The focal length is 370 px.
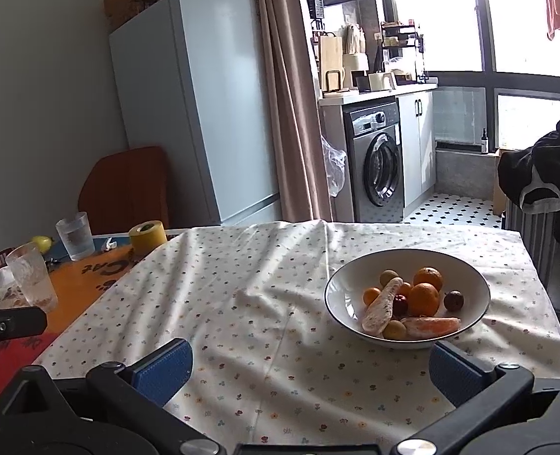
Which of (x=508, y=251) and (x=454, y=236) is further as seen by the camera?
(x=454, y=236)

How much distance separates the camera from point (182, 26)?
105.1 cm

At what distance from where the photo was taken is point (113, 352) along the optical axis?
456mm

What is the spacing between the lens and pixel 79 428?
5.5 cm

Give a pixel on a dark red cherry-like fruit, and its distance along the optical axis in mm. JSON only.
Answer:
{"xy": [401, 305], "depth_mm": 424}

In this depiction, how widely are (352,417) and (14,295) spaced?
2.136ft

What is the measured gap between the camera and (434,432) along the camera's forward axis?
5.6 cm

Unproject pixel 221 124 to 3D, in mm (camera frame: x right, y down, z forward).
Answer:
(-204, -359, 1241)

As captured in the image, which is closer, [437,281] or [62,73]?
[437,281]

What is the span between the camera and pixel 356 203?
1927mm

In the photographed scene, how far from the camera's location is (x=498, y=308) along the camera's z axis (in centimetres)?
40.3

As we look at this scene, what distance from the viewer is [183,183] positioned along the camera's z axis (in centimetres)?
133.1

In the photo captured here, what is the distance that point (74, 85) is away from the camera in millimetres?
1275

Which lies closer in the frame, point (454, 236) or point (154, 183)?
point (454, 236)

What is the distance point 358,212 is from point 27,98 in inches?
66.69

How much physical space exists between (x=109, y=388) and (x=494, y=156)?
284.0 centimetres

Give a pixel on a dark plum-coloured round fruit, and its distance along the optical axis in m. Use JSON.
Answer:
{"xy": [453, 300], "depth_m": 0.407}

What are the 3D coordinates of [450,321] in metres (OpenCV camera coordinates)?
(0.187, 0.103, 0.367)

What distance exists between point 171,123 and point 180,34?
1.075ft
